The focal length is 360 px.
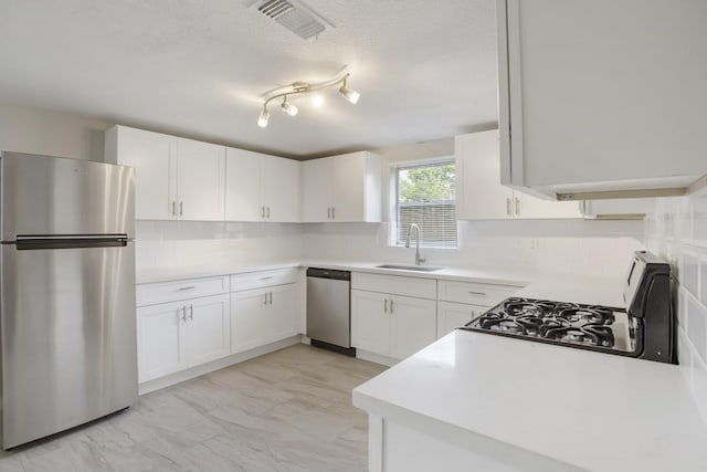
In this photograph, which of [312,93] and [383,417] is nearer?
[383,417]

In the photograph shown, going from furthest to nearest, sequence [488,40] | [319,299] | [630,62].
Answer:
[319,299] > [488,40] > [630,62]

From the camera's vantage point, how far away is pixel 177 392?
2934mm

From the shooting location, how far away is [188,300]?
311 cm

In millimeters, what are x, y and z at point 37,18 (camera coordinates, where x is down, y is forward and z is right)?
(-983, 1633, -1430)

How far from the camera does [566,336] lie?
1.19 m

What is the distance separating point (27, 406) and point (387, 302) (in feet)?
8.66

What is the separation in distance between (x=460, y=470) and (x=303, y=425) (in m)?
2.00

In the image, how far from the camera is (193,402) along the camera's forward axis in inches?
109

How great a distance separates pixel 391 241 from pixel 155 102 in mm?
2648

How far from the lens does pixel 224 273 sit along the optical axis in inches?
132

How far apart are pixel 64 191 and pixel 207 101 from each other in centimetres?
111

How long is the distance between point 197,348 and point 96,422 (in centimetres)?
84

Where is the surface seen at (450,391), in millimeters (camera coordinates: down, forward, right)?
(349, 809, 216)

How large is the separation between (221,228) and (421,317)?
239 centimetres

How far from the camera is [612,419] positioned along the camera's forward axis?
27.4 inches

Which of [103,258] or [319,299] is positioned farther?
[319,299]

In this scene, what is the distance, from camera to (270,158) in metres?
4.19

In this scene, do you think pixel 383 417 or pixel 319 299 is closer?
pixel 383 417

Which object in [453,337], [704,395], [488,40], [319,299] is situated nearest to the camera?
[704,395]

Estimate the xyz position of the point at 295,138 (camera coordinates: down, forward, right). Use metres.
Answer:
(-1.02, 3.80, -0.61)

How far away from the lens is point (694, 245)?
31.0 inches

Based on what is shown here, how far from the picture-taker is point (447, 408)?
0.73 meters
